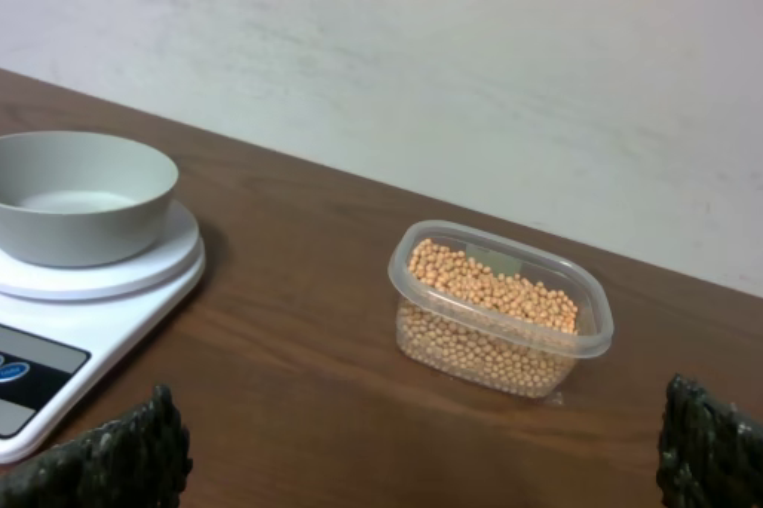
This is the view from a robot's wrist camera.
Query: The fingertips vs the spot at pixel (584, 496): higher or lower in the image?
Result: higher
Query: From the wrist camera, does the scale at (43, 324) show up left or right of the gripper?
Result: left
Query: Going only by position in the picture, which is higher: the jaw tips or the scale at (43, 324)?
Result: the scale at (43, 324)
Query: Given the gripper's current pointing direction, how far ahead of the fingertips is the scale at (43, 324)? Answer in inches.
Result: 6.5 inches
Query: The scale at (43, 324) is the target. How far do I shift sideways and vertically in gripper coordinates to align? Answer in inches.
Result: 8.5 inches left; 3.0 inches down
